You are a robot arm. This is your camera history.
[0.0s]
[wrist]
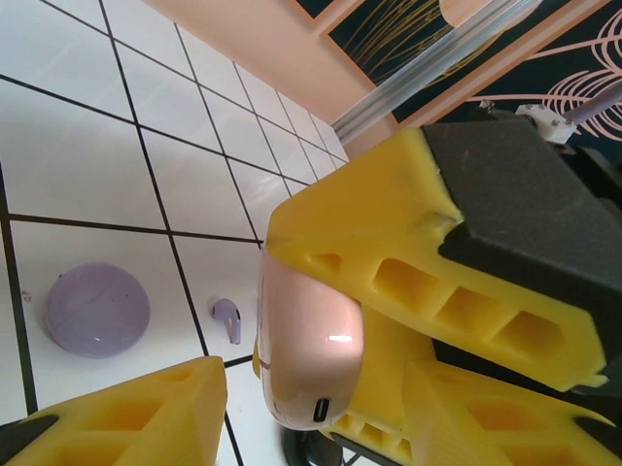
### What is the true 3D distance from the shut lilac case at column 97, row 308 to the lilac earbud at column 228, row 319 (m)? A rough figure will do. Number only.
0.10

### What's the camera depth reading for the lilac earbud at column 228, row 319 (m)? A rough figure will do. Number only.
0.28

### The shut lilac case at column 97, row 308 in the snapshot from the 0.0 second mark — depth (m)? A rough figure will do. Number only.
0.18

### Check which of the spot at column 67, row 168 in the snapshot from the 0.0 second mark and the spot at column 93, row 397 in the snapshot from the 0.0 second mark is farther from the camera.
spot at column 67, row 168 in the snapshot from the 0.0 second mark

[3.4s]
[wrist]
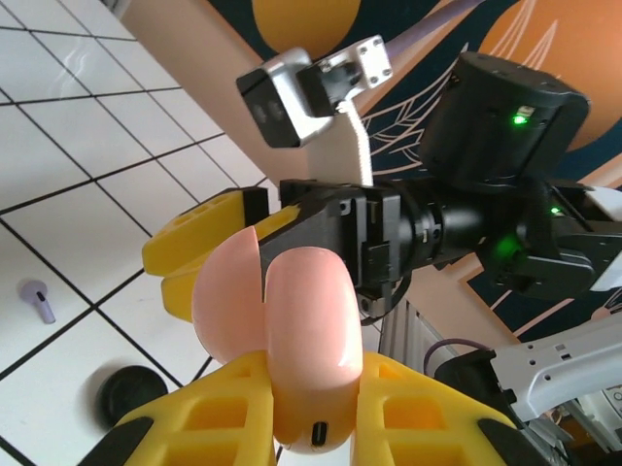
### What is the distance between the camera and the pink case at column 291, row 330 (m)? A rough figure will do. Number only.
0.08

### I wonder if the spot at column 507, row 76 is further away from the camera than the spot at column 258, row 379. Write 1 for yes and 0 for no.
1

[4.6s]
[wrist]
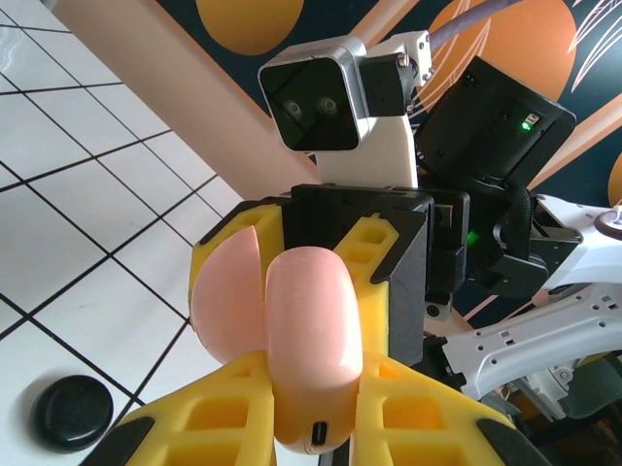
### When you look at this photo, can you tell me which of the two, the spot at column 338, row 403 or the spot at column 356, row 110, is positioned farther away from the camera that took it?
spot at column 356, row 110

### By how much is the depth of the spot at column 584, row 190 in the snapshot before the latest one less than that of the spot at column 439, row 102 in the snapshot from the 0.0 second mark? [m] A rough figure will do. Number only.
0.49

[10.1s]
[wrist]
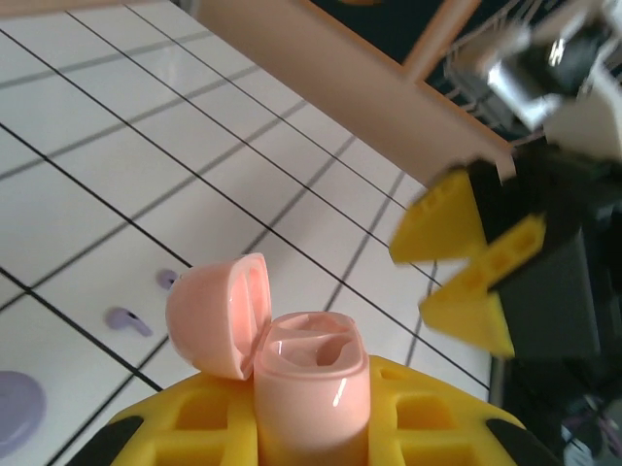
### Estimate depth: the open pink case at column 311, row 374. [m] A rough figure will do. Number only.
0.06

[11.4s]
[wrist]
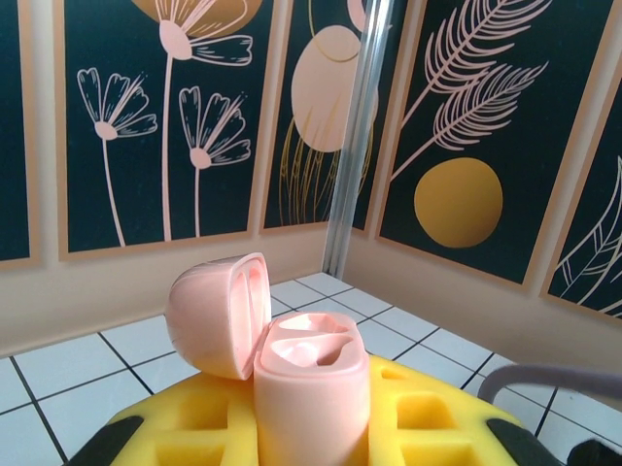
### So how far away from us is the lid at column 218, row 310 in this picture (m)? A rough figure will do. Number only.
0.07

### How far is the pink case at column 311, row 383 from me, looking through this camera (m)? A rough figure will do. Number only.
0.06

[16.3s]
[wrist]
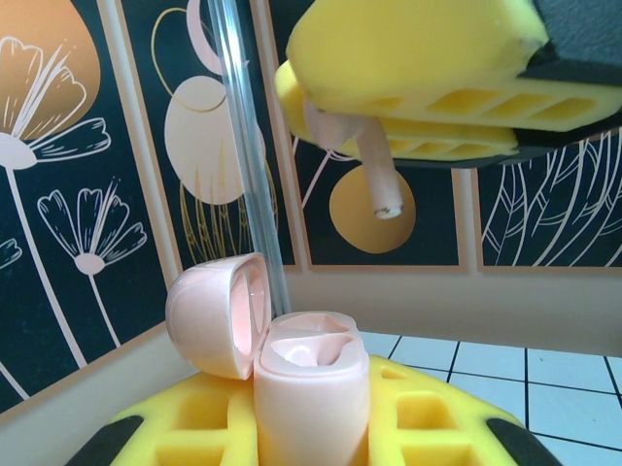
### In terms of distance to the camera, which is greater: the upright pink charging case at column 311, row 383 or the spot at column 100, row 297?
spot at column 100, row 297

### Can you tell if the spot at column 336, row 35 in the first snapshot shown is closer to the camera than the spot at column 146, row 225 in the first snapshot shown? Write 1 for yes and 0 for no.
0

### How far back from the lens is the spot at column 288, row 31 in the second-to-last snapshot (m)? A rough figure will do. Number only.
0.68

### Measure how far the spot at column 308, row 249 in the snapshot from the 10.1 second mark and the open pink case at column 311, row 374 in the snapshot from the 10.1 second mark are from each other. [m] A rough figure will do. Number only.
0.37

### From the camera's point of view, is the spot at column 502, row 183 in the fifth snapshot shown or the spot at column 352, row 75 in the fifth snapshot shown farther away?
spot at column 352, row 75 in the fifth snapshot shown

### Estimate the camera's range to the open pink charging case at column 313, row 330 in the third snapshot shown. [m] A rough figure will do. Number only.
0.08

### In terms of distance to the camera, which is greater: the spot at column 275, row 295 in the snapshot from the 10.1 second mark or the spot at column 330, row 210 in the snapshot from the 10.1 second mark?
spot at column 330, row 210 in the snapshot from the 10.1 second mark

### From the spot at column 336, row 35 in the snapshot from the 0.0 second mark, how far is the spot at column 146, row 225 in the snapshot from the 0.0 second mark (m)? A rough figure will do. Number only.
0.50

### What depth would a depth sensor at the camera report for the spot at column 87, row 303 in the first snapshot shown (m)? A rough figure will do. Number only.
0.18

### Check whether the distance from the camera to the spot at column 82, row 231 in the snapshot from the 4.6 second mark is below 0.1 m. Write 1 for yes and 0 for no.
0

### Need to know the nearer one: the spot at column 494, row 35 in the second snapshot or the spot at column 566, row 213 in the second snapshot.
spot at column 566, row 213 in the second snapshot

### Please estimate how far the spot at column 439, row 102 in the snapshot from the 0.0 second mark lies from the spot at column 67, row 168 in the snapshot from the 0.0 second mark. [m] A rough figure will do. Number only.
0.70

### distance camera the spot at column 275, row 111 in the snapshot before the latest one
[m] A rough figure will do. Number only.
0.71

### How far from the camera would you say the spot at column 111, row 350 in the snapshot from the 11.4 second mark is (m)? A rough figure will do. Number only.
0.51

